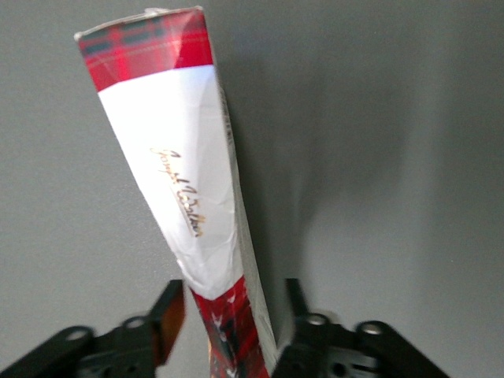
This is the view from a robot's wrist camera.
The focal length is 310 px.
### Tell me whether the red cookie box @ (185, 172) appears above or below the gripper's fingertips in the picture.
above

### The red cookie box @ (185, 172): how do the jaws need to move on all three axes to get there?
left 0.009 m, up 0.069 m and back 0.058 m

